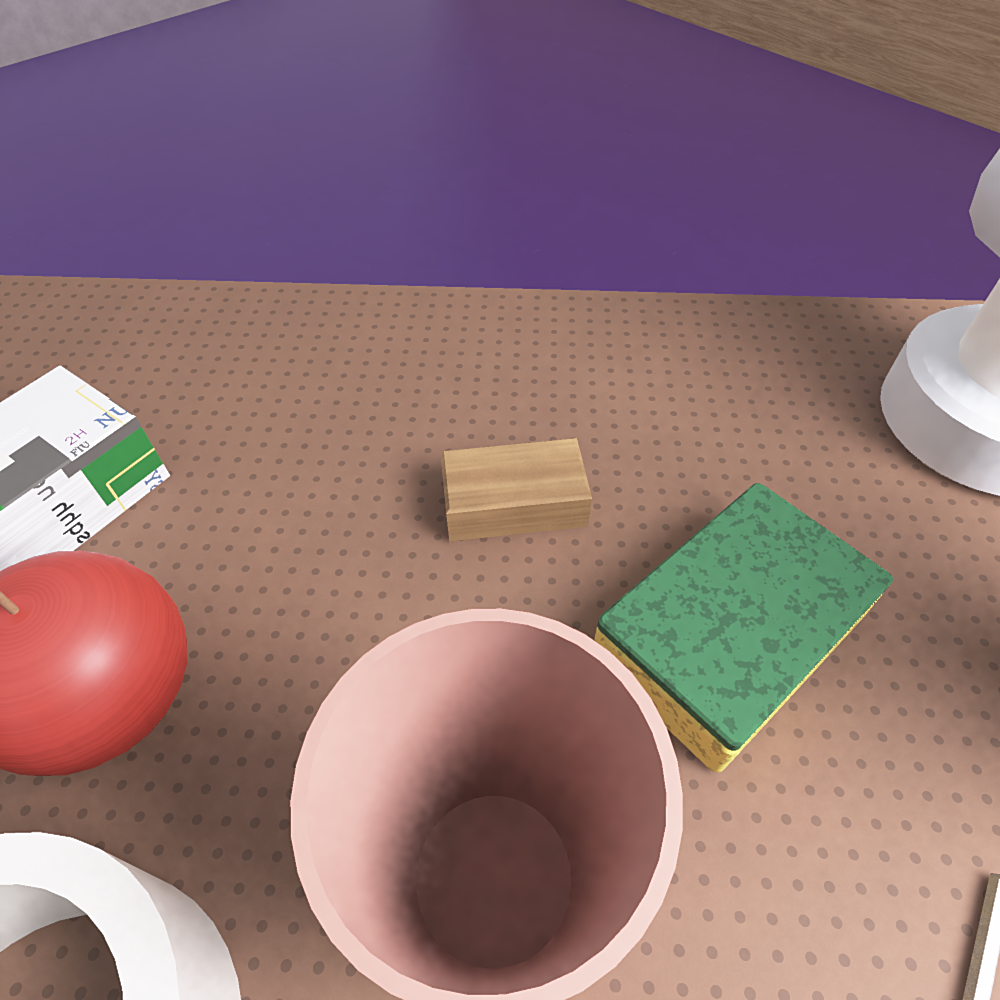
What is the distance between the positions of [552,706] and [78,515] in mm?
211

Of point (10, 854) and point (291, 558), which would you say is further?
point (291, 558)

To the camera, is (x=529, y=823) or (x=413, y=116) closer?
(x=529, y=823)

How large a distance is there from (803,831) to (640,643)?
0.075 meters

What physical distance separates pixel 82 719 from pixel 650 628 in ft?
0.556

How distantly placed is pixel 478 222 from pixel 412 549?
1.942 meters

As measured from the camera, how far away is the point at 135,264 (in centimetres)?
194.2

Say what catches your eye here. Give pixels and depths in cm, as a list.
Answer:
- cup (486, 810): 22.4 cm
- sponge (739, 620): 23.7 cm

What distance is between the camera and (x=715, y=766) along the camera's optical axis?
22.9cm

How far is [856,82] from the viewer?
2580 mm

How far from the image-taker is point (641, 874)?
137mm

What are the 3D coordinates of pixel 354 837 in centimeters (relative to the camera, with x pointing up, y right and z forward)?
(-7.5, -3.2, 16.1)

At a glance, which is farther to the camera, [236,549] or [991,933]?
[236,549]

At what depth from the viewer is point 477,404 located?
13.28 inches

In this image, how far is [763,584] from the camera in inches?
9.66

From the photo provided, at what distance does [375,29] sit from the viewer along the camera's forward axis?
2.897m

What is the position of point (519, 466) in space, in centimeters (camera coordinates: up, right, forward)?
(1.3, 0.8, 28.6)

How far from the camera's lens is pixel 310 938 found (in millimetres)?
207
